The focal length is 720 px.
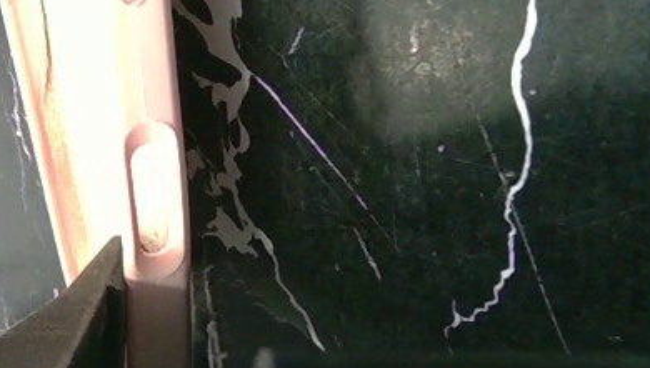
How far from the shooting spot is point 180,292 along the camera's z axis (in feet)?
0.390

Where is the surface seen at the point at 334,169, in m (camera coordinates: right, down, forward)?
(0.001, -0.003, 0.125)

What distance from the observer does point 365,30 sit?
10.9cm

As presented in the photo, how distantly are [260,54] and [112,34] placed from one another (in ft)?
0.094

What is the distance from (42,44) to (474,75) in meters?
0.107

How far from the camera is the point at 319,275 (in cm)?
13.8

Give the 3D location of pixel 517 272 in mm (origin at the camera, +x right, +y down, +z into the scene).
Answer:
(26, 12, 108)

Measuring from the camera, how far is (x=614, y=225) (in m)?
0.096

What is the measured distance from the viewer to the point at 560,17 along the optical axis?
0.090 meters

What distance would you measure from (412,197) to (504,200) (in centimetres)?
1.5

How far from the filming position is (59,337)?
0.087 m

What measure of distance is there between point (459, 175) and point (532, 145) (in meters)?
0.013

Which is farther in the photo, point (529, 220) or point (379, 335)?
point (379, 335)

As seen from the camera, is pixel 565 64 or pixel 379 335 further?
pixel 379 335

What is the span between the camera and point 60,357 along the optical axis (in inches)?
3.17

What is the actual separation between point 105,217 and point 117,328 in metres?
0.057

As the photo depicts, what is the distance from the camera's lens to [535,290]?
10.7 centimetres

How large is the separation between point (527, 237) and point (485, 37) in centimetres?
2.8

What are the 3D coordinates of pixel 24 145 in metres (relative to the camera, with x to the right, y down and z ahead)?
(-0.092, -0.012, 0.209)

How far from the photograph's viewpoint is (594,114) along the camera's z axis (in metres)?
0.092
